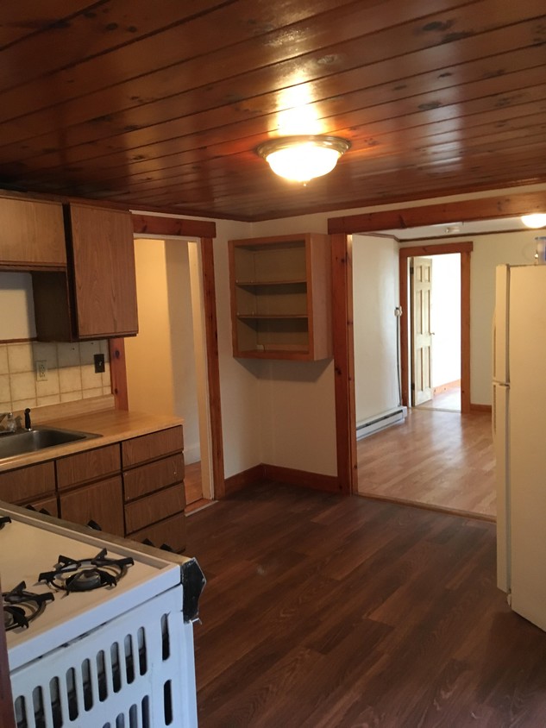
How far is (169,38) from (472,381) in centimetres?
688

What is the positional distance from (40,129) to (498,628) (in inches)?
115

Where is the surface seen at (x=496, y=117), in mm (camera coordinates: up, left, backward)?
(952, -864, -2361)

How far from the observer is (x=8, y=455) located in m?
3.35

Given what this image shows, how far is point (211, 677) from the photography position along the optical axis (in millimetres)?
2574

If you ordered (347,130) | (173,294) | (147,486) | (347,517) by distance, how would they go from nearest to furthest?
(347,130) → (147,486) → (347,517) → (173,294)

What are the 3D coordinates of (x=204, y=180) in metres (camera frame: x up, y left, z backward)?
(1.01, 0.38, -3.36)

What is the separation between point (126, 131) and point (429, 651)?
8.27 ft

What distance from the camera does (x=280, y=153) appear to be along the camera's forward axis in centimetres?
262

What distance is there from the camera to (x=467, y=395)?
7738mm

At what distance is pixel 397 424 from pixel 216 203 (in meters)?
4.00

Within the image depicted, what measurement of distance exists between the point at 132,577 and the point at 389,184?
3.09 meters

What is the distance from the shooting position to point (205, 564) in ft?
12.0

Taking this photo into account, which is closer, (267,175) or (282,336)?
(267,175)

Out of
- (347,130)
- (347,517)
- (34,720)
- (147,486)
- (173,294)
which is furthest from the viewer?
(173,294)

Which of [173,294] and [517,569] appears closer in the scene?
[517,569]

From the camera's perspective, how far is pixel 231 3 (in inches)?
54.0

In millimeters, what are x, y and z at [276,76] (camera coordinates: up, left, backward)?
(856, -10, -1816)

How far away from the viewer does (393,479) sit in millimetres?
5148

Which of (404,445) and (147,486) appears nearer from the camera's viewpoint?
(147,486)

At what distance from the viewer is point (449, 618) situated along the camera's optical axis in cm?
295

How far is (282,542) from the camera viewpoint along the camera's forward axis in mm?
3910

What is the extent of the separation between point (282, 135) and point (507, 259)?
565cm
